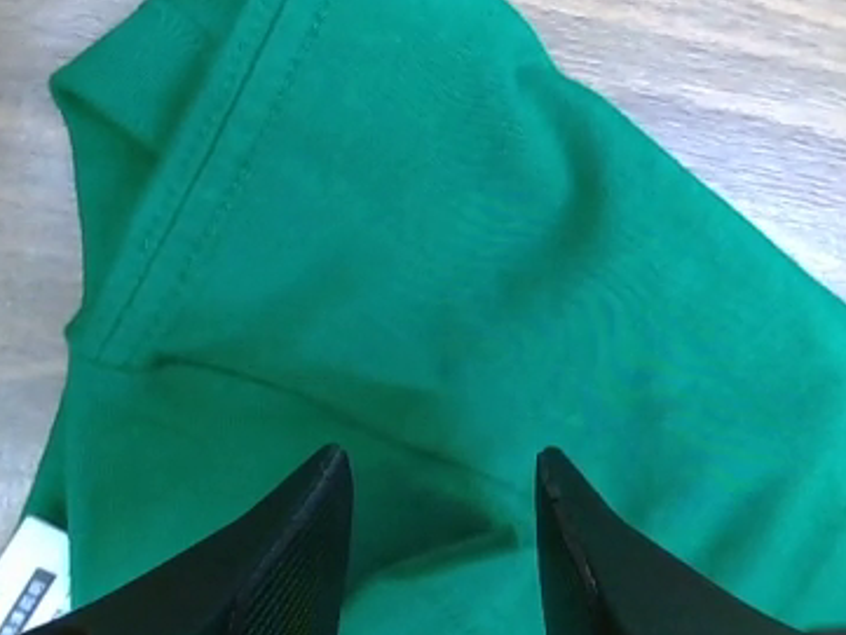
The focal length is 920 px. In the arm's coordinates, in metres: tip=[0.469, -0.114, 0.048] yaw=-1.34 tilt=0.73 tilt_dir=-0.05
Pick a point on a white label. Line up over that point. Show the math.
White label: at (26, 589)
Going straight down, the gripper lands at: (416, 438)
Error right in the image: about -0.068 m
Error up in the image: about -0.023 m
Image right, in the arm's axes = (cos(yaw), sin(yaw)) = (cos(-1.34), sin(-1.34)) = (0.229, -0.973)
Image up, in the arm's axes = (-sin(yaw), cos(yaw)) = (0.973, 0.229)
Move = error right * image right + error up * image up = -0.068 * (0.229, -0.973) + (-0.023) * (0.973, 0.229) = (-0.038, 0.061) m
Target = tip + move = (0.469, -0.114) + (-0.038, 0.061) = (0.431, -0.053) m
Distance to move = sqrt((-0.038)^2 + 0.061^2) = 0.072 m
Lined up already (within 0.02 m)? 0.072 >= 0.02, so no
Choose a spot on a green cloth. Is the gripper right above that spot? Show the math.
Green cloth: at (373, 235)
Going straight down, the gripper lands at: (416, 438)
Error right in the image: about -0.008 m
Error up in the image: about 0.037 m
Image right, in the arm's axes = (cos(yaw), sin(yaw)) = (cos(-1.34), sin(-1.34)) = (0.229, -0.973)
Image up, in the arm's axes = (-sin(yaw), cos(yaw)) = (0.973, 0.229)
Move = error right * image right + error up * image up = -0.008 * (0.229, -0.973) + 0.037 * (0.973, 0.229) = (0.034, 0.016) m
Target = tip + move = (0.469, -0.114) + (0.034, 0.016) = (0.503, -0.098) m
Distance to move = sqrt(0.034^2 + 0.016^2) = 0.038 m
Lined up (within 0.02 m)? 0.038 >= 0.02, so no
